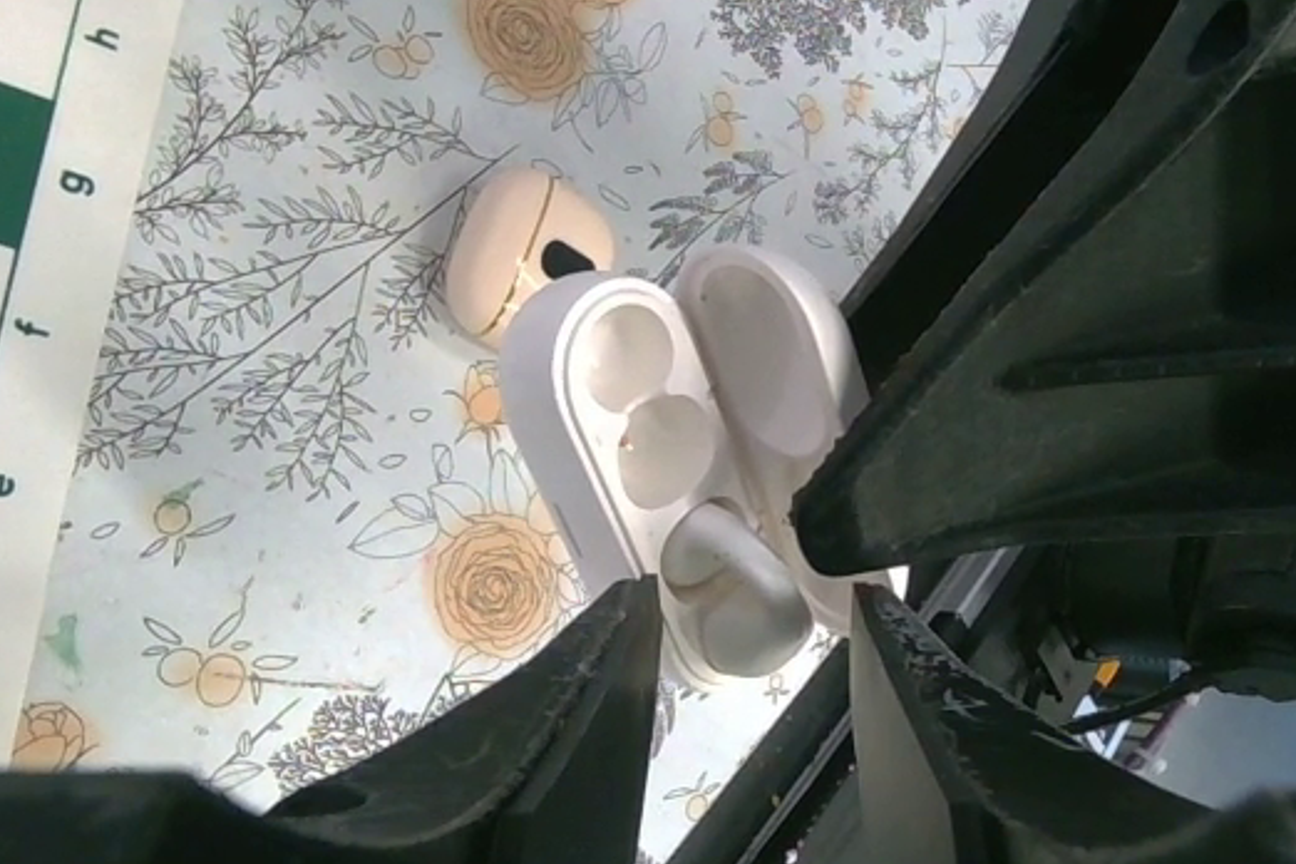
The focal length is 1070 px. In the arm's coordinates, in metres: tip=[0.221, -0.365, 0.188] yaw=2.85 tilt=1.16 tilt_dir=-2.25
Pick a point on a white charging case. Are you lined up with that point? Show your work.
White charging case: pixel (684, 396)
Where the gripper would land if lowered vertically: (749, 604)
Offset right in the picture: about -0.012 m
Offset up in the picture: about 0.028 m
Picture right, in the arm's axes = (cos(yaw), sin(yaw)) = (cos(2.85), sin(2.85)) = (-0.958, 0.287)
Picture up, in the arm's axes = (-sin(yaw), cos(yaw)) = (-0.287, -0.958)
Move = offset right * picture right + offset up * picture up = -0.012 * (-0.958, 0.287) + 0.028 * (-0.287, -0.958) = (0.003, -0.030) m
Target = tip + move = (0.221, -0.365) + (0.003, -0.030) = (0.224, -0.395) m
Length of the move = sqrt(0.003^2 + (-0.030)^2) = 0.030 m
Lined up (within 0.02 m)? 0.030 >= 0.02, so no
